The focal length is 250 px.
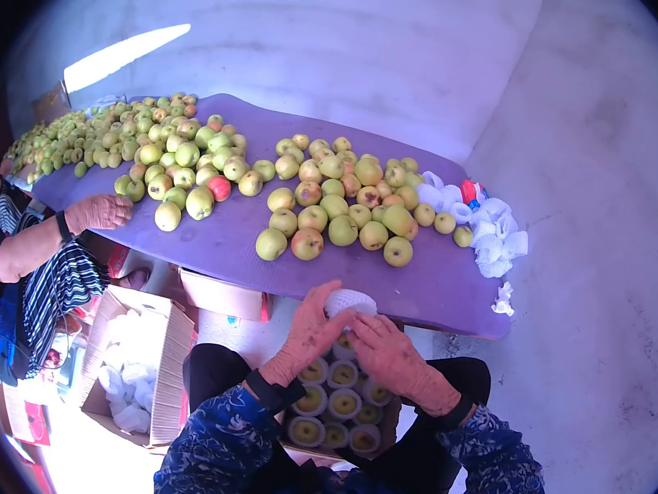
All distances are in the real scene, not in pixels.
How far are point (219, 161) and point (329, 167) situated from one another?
0.285 meters

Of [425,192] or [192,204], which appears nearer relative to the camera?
[192,204]

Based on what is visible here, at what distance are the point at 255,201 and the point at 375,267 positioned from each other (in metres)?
0.328

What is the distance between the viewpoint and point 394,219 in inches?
20.66

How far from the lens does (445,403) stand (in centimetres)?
26.3

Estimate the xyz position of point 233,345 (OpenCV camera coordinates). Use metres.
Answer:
(-0.329, 0.331, 0.774)

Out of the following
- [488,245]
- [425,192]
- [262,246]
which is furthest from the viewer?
[425,192]

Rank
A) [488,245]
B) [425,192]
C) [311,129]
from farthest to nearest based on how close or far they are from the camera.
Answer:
[311,129] > [425,192] > [488,245]

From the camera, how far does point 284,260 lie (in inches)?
20.16

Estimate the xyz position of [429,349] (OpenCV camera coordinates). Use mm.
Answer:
(398, 411, 894)

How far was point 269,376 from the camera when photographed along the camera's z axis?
28.6 cm

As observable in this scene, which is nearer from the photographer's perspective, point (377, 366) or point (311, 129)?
point (377, 366)

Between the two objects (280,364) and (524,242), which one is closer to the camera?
(280,364)

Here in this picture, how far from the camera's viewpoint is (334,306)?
0.373m

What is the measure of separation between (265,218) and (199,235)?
0.161 m

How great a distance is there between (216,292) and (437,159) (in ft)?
3.170

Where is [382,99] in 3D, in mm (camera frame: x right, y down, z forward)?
(206, -605, 895)

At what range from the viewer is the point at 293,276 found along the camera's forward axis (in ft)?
1.615

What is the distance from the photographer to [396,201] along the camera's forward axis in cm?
62.8

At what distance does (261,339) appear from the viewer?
0.829 metres

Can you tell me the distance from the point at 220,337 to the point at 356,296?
612 millimetres

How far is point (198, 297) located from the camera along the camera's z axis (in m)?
0.670

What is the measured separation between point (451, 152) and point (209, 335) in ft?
3.947
